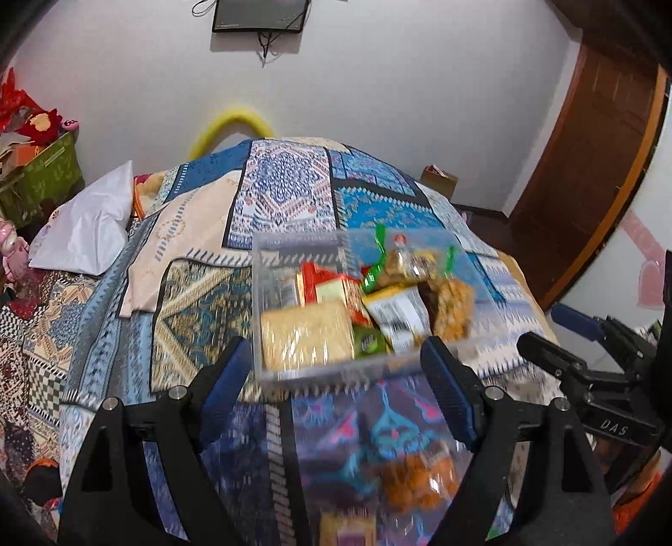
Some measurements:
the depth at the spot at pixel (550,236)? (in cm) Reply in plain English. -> From the viewpoint of this photo, the spot at pixel (550,236) is 144.4 centimetres away.
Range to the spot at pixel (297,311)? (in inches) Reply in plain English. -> From where the picture was taken, the spot at pixel (297,311) is about 8.4 inches away.
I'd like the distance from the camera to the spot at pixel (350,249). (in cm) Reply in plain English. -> Seen from the camera, the spot at pixel (350,249) lies at a depth of 37.0 centimetres.
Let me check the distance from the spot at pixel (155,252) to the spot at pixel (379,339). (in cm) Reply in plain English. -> The direct distance between the spot at pixel (155,252) and the spot at pixel (379,339) works out to 31.6 centimetres.
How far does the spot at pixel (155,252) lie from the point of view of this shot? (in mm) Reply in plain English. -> The distance between the lens and the spot at pixel (155,252) is 306 millimetres.
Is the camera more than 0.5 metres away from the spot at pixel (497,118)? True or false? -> true
